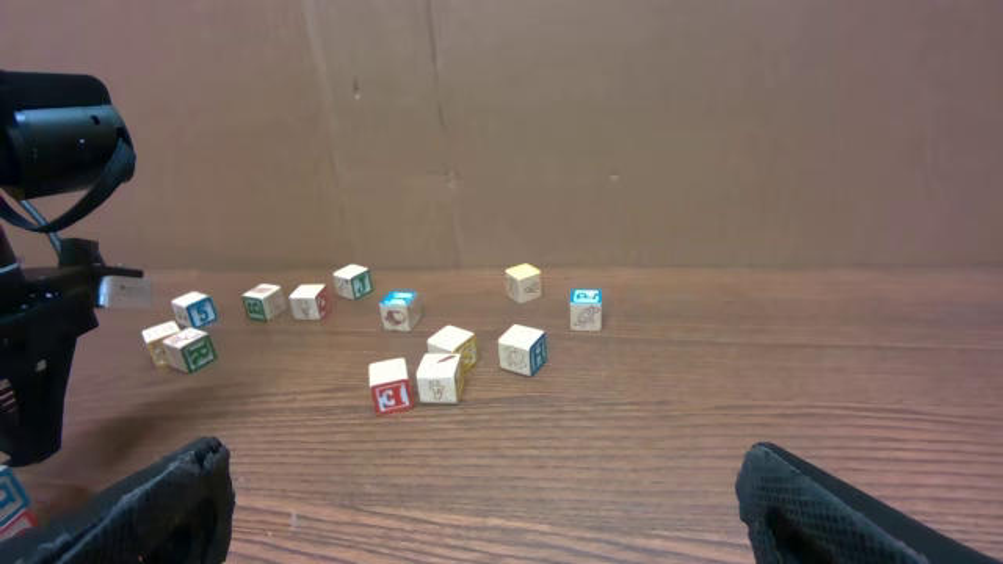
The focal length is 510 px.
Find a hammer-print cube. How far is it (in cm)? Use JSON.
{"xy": [193, 306], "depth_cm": 54.1}
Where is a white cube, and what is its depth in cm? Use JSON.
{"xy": [441, 376], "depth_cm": 39.5}
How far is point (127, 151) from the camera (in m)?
0.307
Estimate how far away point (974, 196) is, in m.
0.509
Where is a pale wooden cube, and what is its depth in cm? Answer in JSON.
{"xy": [524, 339], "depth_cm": 43.3}
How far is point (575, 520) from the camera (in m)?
0.300
